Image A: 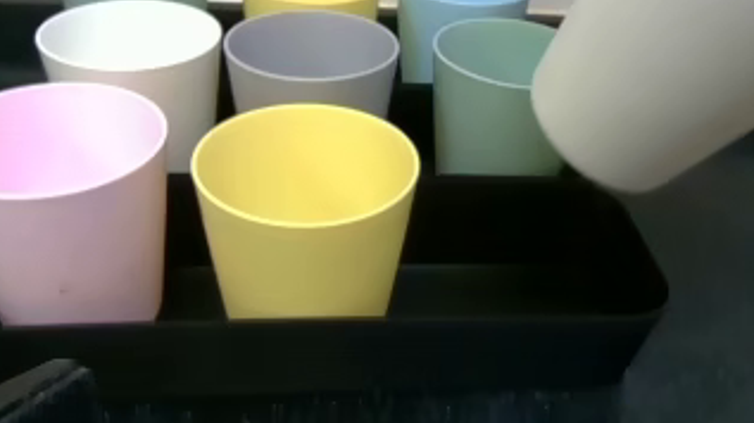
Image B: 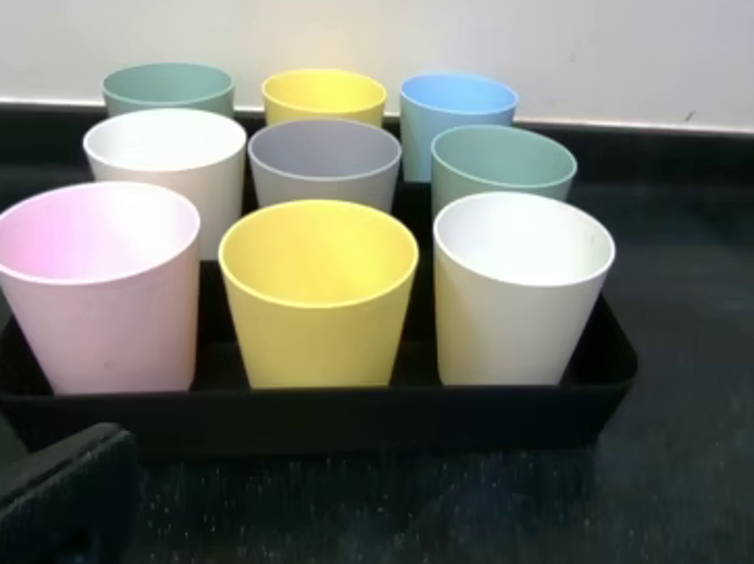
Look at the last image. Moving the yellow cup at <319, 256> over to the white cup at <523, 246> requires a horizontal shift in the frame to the right.
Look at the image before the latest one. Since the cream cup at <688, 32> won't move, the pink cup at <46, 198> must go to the right in the image to meet it.
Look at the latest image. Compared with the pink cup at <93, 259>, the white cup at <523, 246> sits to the right in the photo.
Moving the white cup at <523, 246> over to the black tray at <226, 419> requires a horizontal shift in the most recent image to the left.
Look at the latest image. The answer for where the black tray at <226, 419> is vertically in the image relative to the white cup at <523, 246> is down.
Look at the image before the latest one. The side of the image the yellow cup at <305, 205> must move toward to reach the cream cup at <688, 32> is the right.
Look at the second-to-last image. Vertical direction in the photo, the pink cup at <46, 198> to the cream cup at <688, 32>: up.
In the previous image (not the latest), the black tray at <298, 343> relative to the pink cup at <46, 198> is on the right.
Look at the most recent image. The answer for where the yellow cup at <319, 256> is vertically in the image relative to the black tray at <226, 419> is up.
